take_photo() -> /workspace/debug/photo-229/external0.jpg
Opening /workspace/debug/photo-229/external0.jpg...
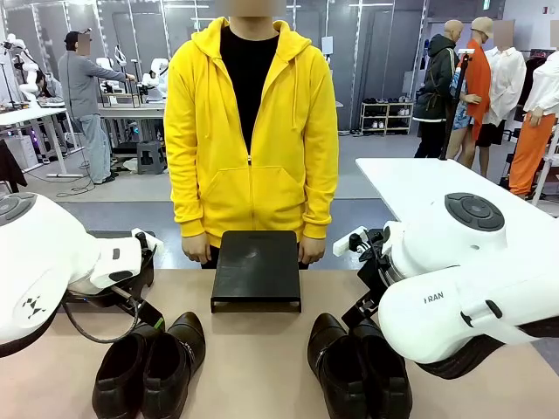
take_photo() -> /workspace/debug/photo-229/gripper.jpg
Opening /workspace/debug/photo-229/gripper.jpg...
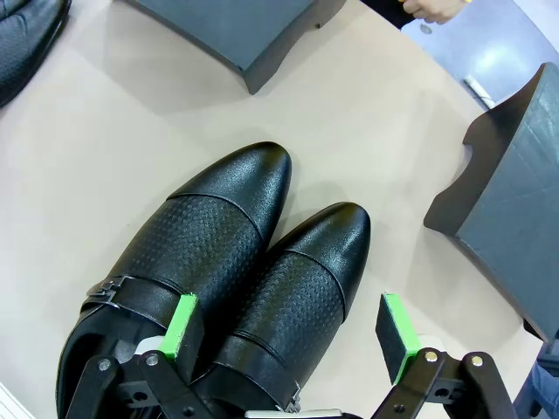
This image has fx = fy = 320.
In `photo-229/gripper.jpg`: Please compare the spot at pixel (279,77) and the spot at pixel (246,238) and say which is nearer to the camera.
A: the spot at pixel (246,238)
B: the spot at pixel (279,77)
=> A
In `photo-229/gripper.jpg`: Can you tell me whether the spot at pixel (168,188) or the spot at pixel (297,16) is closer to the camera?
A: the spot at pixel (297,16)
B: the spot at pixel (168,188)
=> A
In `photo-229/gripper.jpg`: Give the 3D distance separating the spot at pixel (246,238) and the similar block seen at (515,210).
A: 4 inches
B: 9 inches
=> B
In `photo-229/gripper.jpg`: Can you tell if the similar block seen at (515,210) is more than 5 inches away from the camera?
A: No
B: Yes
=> B
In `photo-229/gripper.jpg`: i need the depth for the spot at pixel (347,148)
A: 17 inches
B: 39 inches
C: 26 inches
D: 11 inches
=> D
